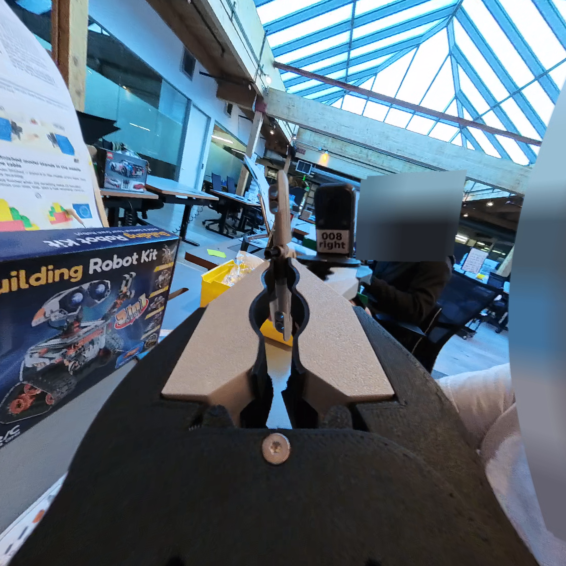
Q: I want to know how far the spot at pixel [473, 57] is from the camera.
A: Approximately 4.69 m
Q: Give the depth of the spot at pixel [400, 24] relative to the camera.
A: Approximately 4.61 m
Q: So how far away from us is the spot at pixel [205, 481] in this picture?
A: Approximately 0.05 m
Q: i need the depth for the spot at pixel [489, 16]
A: Approximately 4.02 m
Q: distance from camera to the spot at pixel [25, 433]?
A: Approximately 0.28 m
